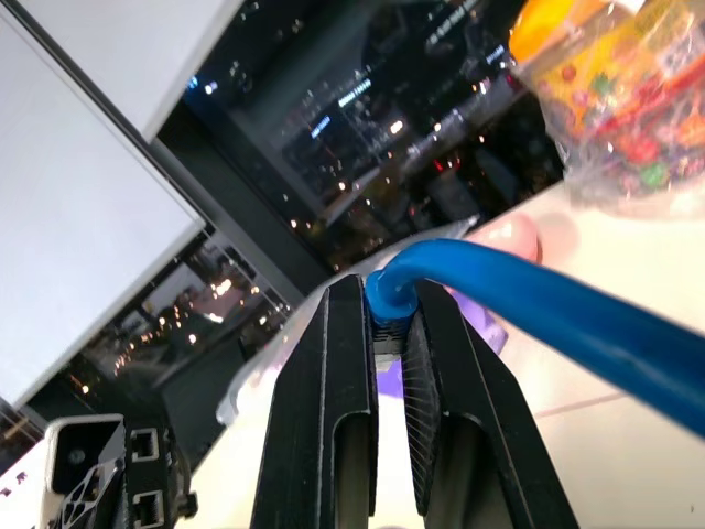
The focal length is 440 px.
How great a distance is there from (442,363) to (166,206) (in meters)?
1.147

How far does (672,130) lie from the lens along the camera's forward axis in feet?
1.243

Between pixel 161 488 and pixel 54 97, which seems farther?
pixel 54 97

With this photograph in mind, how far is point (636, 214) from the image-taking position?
401 millimetres

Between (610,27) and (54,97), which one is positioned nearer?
(610,27)

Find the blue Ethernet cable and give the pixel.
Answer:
(529, 303)

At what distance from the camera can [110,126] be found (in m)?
1.026

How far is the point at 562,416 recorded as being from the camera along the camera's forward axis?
274 millimetres

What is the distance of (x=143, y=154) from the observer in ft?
3.454

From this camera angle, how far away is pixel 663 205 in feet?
1.235

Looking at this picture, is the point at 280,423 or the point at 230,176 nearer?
the point at 280,423

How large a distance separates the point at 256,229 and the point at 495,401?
115.7cm

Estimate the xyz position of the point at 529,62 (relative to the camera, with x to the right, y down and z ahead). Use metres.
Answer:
(0.177, -0.195, 0.417)

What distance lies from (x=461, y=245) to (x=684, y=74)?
42.6 centimetres

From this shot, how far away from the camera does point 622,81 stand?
0.370m

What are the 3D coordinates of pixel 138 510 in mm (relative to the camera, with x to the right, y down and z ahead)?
(-75, 89, 155)

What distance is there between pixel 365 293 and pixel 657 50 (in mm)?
408

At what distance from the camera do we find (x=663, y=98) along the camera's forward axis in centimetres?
36.9
